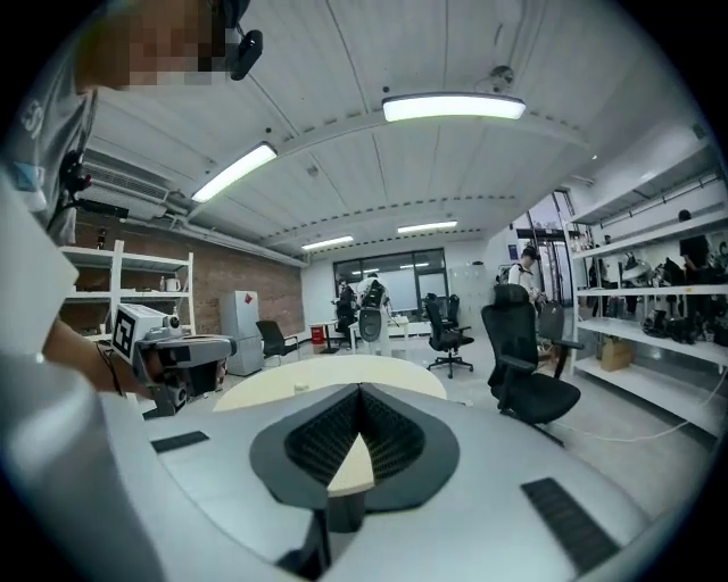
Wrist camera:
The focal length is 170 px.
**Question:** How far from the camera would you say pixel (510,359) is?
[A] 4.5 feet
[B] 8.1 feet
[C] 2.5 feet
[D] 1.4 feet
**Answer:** [C]

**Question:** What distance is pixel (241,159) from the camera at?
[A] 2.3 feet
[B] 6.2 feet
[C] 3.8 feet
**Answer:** [C]

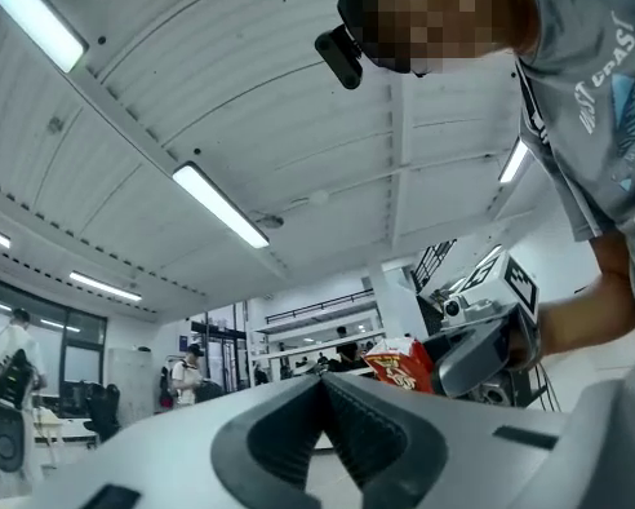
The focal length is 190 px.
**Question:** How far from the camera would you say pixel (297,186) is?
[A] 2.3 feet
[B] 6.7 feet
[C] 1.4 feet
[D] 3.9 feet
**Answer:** [B]

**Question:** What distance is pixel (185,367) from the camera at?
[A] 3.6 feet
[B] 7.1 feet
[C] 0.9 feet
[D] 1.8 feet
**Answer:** [B]

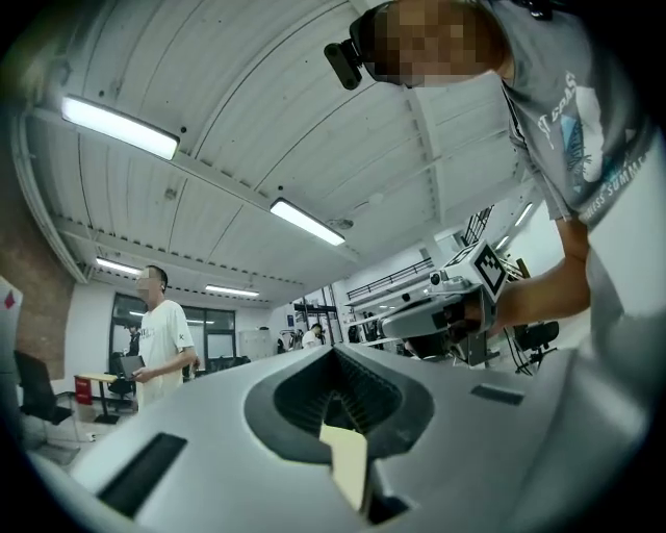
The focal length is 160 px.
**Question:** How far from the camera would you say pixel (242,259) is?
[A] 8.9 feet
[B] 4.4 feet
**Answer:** [A]

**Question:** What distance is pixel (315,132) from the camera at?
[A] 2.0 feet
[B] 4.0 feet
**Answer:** [B]

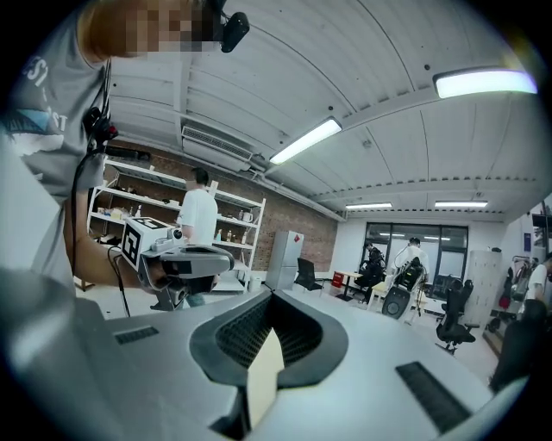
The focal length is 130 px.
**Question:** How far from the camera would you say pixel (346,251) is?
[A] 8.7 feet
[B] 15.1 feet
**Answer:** [B]

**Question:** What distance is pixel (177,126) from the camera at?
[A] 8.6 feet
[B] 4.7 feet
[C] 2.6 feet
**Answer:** [B]

